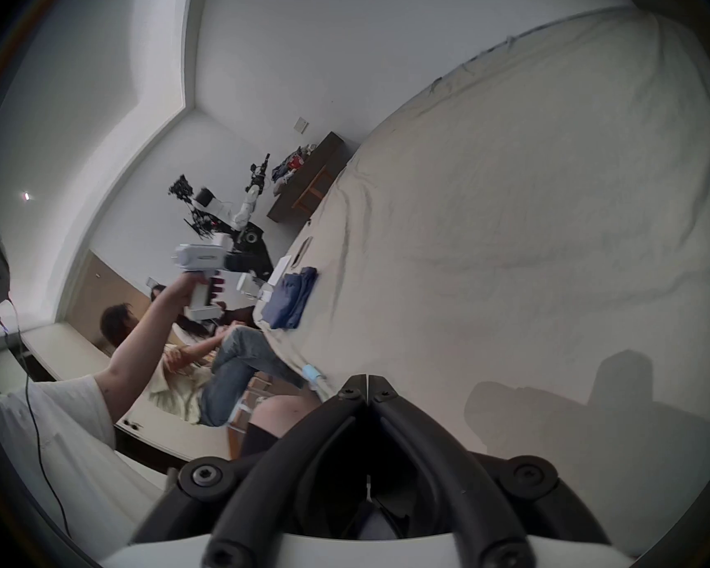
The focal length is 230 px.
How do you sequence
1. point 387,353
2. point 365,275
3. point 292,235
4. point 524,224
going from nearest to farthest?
point 524,224 < point 387,353 < point 365,275 < point 292,235

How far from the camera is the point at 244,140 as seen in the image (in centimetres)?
208.1

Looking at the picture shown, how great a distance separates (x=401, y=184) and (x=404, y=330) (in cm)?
35.7

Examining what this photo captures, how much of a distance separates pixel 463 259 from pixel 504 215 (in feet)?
0.22

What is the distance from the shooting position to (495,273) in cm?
18.9

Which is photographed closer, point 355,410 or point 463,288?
point 355,410

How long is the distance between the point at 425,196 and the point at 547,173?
0.21 meters

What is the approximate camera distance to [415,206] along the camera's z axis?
378mm

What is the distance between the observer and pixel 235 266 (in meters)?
0.51

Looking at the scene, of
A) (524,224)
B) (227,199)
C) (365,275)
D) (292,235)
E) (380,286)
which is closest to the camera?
(524,224)

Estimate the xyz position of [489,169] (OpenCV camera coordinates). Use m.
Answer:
(0.185, -0.160, 0.264)

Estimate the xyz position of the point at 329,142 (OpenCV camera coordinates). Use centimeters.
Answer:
(-21.7, -111.0, 162.8)

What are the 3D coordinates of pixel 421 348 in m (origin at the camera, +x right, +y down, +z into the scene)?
(0.065, 0.064, 0.221)

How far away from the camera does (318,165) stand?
1593mm

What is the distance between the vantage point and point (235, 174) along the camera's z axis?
2061mm

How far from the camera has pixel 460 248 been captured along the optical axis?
244 mm

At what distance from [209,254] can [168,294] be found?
13.6cm

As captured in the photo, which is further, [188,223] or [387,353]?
[188,223]

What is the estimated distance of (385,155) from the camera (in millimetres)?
732

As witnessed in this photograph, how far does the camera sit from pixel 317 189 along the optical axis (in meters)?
1.59

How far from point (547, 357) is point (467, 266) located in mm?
126

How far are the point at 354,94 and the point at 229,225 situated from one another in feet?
4.19
